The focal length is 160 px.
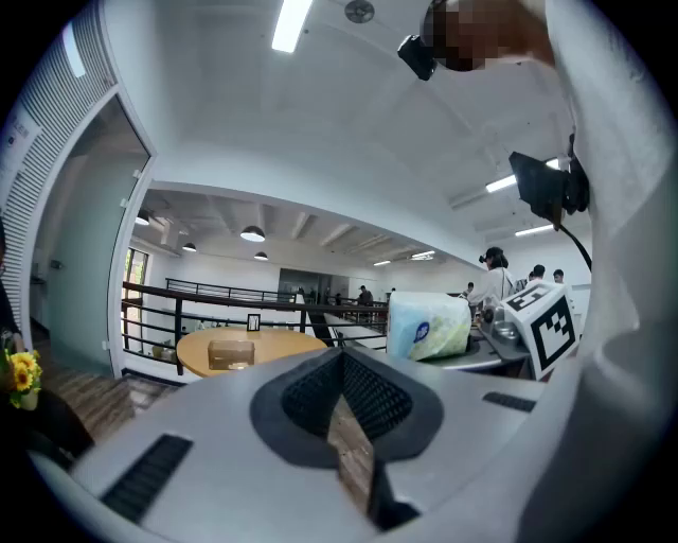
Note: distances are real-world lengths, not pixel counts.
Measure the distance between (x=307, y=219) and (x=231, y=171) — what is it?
10.251 ft

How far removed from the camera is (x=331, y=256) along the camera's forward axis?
629.9 cm

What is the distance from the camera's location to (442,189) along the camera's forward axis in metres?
2.62

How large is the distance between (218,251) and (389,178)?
5513 millimetres

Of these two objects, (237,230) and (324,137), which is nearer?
(324,137)

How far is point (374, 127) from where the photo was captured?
63.92 inches

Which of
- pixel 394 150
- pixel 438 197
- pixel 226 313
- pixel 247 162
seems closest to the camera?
pixel 247 162

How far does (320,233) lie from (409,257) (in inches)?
121.20

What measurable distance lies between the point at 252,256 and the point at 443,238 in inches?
217.04

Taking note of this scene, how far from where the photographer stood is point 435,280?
4.90 metres

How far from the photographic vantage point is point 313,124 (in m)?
1.56

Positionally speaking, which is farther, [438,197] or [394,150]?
[438,197]

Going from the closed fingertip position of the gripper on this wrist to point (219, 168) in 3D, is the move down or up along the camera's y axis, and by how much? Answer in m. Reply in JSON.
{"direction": "up", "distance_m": 1.011}

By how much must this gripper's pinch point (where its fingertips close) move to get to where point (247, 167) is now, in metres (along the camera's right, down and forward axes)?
(-0.882, -1.045, 1.139)

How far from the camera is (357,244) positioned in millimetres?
5601

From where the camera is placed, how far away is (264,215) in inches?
155.31

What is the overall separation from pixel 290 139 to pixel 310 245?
4.60 m

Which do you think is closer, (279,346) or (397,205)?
(279,346)

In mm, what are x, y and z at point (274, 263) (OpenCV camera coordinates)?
(-2292, -259, 5493)

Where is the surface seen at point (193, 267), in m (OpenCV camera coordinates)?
(-4.874, -0.100, 4.273)

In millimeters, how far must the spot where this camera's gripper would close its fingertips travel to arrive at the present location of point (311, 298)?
5982

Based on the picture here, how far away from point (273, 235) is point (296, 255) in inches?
41.33

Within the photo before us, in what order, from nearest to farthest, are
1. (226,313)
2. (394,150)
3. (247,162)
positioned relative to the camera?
(247,162)
(394,150)
(226,313)

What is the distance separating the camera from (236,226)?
438.9 centimetres

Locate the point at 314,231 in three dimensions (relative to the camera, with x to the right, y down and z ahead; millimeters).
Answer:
(-802, -1259, 5032)

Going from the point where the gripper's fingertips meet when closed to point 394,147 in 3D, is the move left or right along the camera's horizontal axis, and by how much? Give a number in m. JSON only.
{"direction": "right", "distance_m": 0.788}

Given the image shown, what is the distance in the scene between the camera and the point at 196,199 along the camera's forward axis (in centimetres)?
291.4
